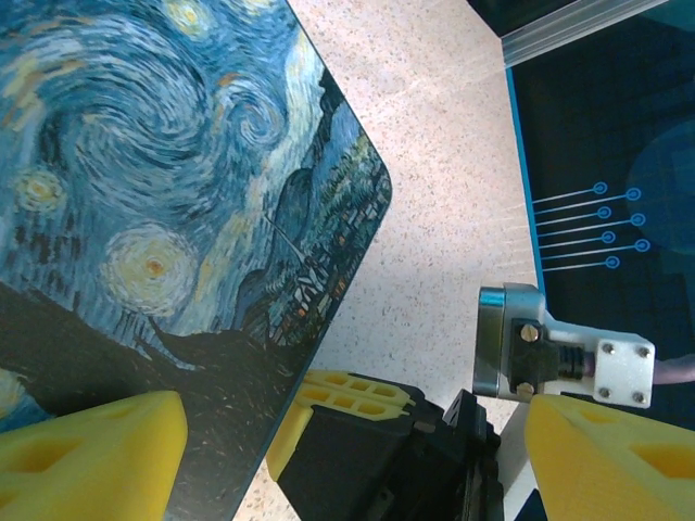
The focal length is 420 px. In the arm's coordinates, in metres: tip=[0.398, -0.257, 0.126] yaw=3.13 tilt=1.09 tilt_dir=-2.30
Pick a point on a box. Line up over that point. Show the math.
Box: pixel (163, 163)
Spot straight below the gripper: (237, 404)
Offset right in the picture ≈ -0.031 m
Offset up in the picture ≈ 0.061 m
Picture right, in the arm's axes = (cos(yaw), sin(yaw)) = (cos(3.13), sin(3.13)) = (-1.000, 0.012)
Picture up, in the arm's axes = (-sin(yaw), cos(yaw)) = (-0.012, -1.000)
Move = offset right * picture right + offset up * picture up = -0.031 * (-1.000, 0.012) + 0.061 * (-0.012, -1.000) = (0.030, -0.061) m
Target = tip + move = (0.398, -0.257) + (0.030, -0.061) = (0.428, -0.318) m
Length of the move = sqrt(0.030^2 + (-0.061)^2) = 0.068 m
Lined up to begin with (within 0.02 m)? 0.068 >= 0.02, so no
